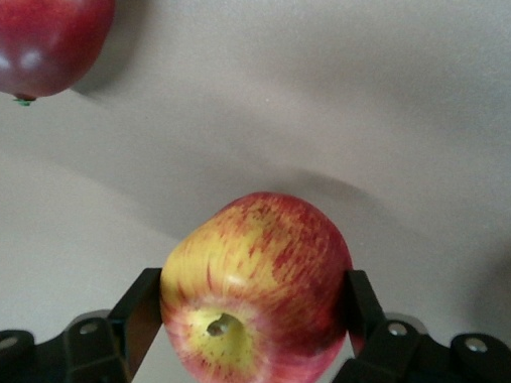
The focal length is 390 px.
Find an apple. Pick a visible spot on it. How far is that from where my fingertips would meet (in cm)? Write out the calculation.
Where the fingertips would meet: at (253, 297), depth ≈ 16.4 cm
Apple: at (253, 308), depth ≈ 12.0 cm
Forward = object depth − fingertip depth = 12.0 − 16.4 = -4.4 cm
Right of the fingertips ≈ 0.3 cm
Down from the fingertips ≈ -1.3 cm
Distance = √(forward² + right² + down²) = √((-4.4)² + 0.3² + (-1.3)²) = 4.6 cm
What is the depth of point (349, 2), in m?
0.17
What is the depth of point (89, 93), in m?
0.21
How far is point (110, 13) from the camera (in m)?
0.16
